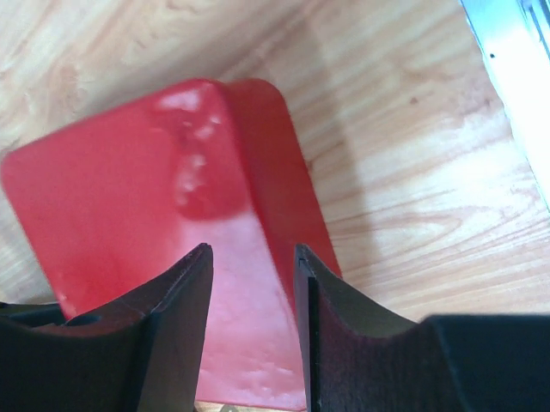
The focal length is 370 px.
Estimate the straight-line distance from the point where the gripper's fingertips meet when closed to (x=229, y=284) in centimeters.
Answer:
4.6

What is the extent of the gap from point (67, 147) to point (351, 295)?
0.172 m

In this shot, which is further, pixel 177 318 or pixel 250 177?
pixel 250 177

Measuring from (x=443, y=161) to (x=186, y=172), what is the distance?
0.131m

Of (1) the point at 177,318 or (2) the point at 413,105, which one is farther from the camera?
(2) the point at 413,105

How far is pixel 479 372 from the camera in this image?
0.031m

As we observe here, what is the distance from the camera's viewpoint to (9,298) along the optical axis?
0.428 metres

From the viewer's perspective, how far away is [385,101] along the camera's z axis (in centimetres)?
19.2

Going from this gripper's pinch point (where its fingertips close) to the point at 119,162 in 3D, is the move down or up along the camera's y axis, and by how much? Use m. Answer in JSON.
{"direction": "up", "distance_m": 0.040}

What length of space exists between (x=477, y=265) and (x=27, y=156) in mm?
263

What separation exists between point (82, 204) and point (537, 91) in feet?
0.764

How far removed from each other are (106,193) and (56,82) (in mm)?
135

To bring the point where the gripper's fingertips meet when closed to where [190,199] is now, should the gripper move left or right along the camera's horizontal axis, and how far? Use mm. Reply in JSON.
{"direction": "left", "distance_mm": 31}

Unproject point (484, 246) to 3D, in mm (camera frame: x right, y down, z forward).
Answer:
(114, 22, 202)

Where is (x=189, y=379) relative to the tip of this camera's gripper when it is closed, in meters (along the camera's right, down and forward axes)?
(-0.015, 0.031, -0.044)

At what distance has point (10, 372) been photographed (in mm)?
37

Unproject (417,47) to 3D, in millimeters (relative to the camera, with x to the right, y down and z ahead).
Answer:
(68, -76, 177)

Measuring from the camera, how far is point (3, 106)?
300mm

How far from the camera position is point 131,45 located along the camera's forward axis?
0.765 ft

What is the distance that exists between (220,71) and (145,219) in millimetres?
97

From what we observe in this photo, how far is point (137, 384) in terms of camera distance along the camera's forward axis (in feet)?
0.209

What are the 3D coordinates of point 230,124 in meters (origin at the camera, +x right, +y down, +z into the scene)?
(-0.019, -0.035, 0.157)

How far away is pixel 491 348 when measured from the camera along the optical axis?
0.107 ft

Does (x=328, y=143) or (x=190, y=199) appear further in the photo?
(x=328, y=143)

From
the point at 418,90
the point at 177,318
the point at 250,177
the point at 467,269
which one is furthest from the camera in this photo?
the point at 467,269

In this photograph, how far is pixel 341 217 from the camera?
0.227 metres

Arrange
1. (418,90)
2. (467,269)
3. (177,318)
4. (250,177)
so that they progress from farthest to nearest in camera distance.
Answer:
(467,269) → (418,90) → (250,177) → (177,318)
